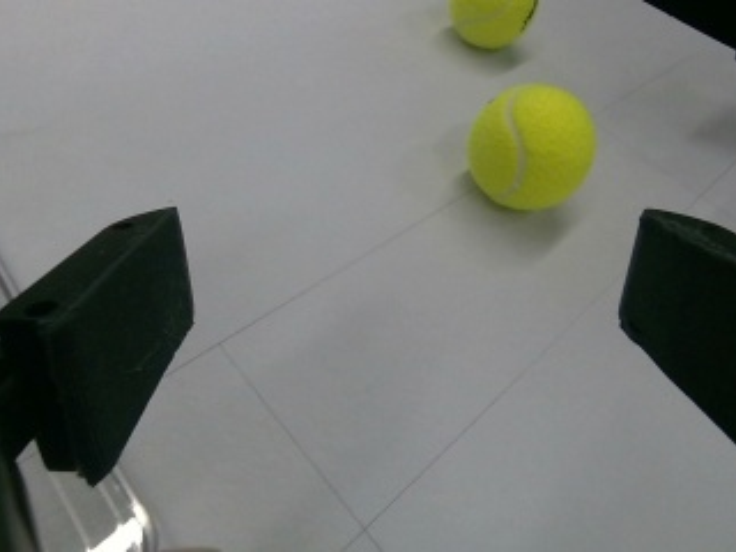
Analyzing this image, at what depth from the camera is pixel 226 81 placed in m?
0.312

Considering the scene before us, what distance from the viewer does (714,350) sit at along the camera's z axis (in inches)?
2.91

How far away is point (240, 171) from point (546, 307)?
0.174 m

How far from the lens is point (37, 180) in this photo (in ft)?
0.792

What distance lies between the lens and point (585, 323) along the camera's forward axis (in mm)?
247

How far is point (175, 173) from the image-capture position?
25.8 cm

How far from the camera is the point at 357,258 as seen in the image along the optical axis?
0.246 metres

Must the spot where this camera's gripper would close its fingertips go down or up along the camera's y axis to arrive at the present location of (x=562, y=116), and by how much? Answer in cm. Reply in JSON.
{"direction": "up", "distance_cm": 7.3}

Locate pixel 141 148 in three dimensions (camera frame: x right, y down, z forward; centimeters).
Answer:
(-12.0, -6.8, 26.5)

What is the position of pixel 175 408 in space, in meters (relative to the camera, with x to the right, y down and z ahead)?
(-0.072, 0.050, 0.188)

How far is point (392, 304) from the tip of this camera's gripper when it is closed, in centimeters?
12.7

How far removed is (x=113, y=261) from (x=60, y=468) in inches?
1.17

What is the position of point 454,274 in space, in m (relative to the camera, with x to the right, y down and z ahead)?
(0.043, -0.001, 0.250)

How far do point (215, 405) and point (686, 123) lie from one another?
1.308 ft

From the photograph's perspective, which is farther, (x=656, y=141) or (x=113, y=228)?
(x=656, y=141)

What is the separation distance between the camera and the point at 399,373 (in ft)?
0.698

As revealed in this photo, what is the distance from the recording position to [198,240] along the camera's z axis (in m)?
0.235

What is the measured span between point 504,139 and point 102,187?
199 mm

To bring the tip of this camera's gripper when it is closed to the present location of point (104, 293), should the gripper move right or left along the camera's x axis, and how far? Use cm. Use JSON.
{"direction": "left", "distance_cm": 4.4}

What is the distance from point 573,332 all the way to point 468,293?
0.180ft

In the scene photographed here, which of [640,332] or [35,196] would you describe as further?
[35,196]

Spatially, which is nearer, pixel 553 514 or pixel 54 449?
pixel 54 449

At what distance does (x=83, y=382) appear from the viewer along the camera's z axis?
0.066 m

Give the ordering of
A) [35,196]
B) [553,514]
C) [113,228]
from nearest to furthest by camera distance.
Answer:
[113,228], [553,514], [35,196]

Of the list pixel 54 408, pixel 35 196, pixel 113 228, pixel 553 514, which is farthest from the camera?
pixel 35 196

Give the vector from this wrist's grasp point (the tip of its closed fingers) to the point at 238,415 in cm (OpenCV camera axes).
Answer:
(-5.6, 5.7, 8.3)

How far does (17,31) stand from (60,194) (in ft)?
0.503
